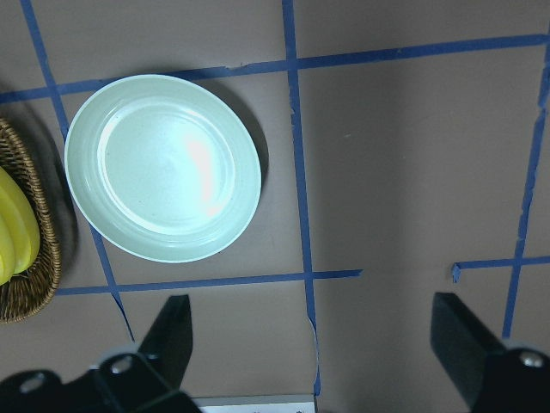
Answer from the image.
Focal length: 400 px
If I'm looking through this camera, how far away is the plate?
Answer: Around 414 mm
How wide is the plate from the gripper's point of view?
Answer: Around 195 mm
